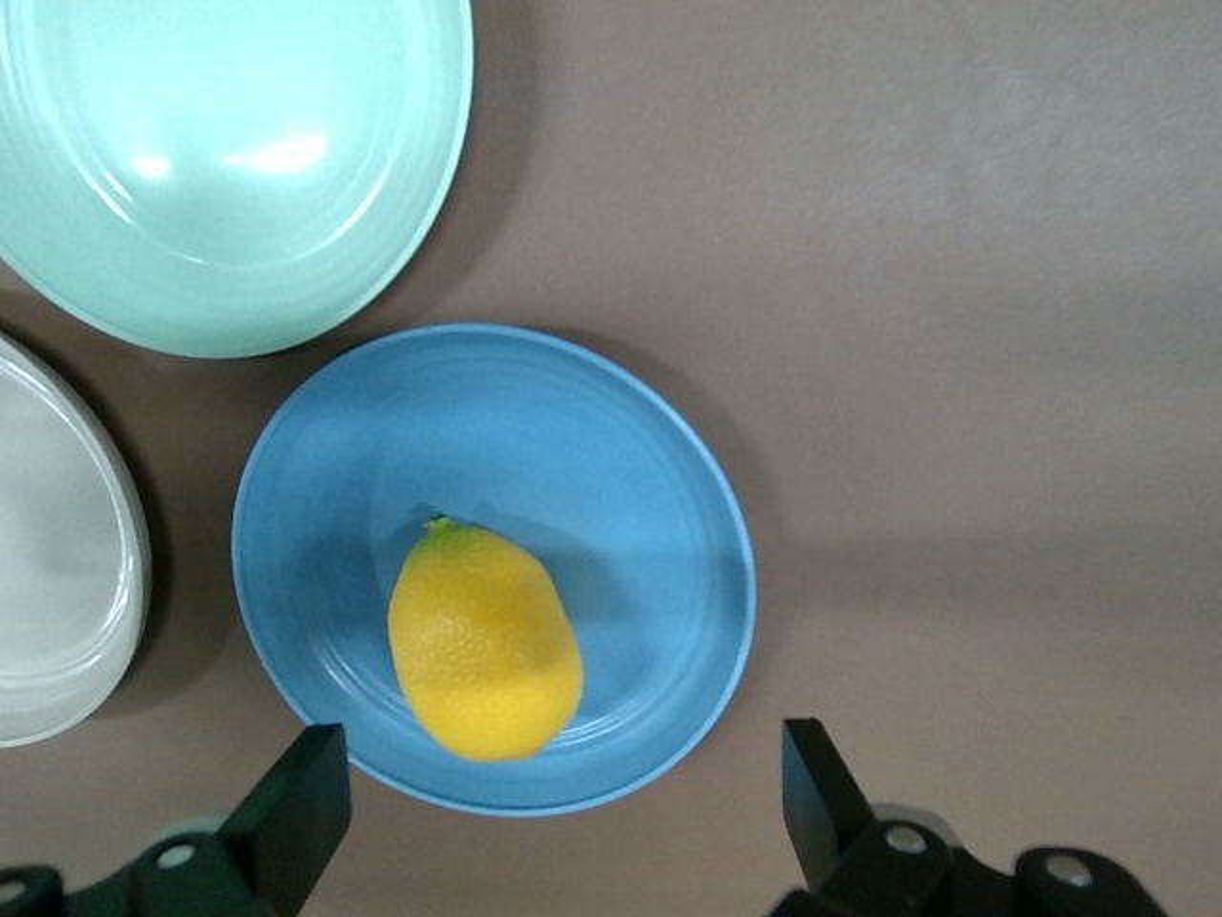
If you measured the lemon at (485, 654) with a tape, what would you get along its longest side? Tell me briefly. -> The estimated length of the lemon at (485, 654) is 8.8 cm.
Before the grasp: does the lemon at (485, 654) fit within a 4.1 cm grip aperture? -> No.
How long would a straight line from the blue plate at (510, 430) to the lemon at (485, 654) be? Tell me briefly. -> distance from the blue plate at (510, 430) to the lemon at (485, 654) is roughly 8.0 cm
